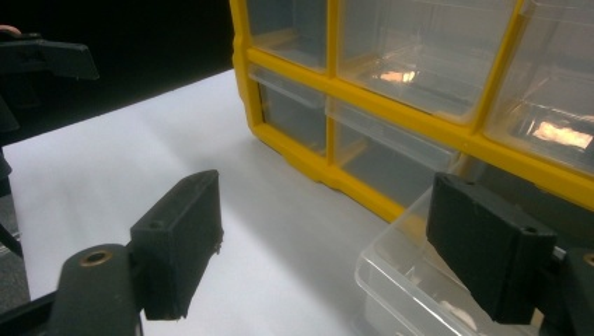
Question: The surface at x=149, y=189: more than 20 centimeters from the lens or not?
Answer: Yes.

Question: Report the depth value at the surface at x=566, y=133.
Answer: ~15.2 centimeters.

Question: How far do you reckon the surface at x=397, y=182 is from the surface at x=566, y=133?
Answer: ~12.5 centimeters.

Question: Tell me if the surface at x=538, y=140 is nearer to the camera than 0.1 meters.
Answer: No.

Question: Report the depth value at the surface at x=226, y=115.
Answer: ~45.7 centimeters.

